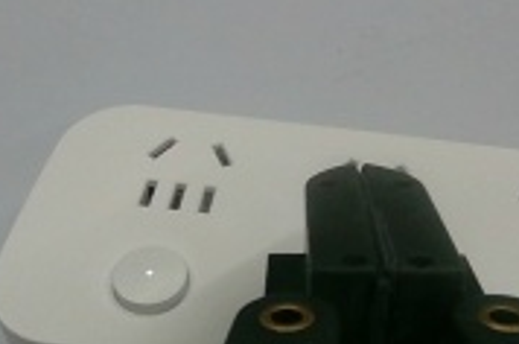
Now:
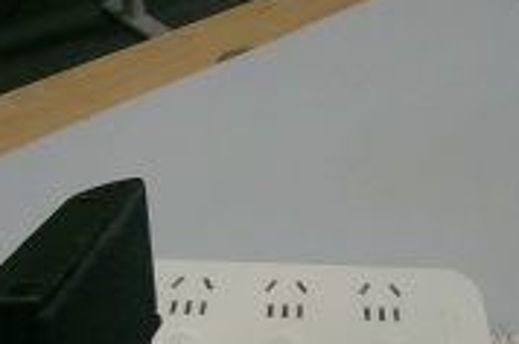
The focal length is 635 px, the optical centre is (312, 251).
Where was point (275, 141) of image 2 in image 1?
out of view
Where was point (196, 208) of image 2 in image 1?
[335, 64]
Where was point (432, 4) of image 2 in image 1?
out of view
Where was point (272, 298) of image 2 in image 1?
out of view
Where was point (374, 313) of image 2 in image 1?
out of view
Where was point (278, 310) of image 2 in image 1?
out of view
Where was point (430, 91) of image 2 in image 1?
out of view
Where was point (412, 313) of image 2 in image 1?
out of view
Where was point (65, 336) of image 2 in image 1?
on the gripper
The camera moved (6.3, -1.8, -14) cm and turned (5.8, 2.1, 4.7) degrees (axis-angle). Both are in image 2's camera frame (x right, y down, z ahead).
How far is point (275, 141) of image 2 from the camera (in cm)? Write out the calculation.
Match in image 1: out of view, so can't triangulate
Depth: about 41.6 cm
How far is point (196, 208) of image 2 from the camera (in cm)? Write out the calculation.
Match in image 1: (335, 64)
Lens distortion: small
Without the rotation = (335, 64) rotated by (-5.8, -2.1, -4.7) degrees = (299, 132)
Disparity in x = 299 - 196 = 103 px
Pixels from centre = 299 - 312 = -13 px
Depth = (focal length * move right - pixels from centre * move ahead) / disparity = (635 * 6.3 - (-13) * (-14)) / 103 = (4000.5 - 182) / 103 = 3818.5 / 103 = 37.1 cm
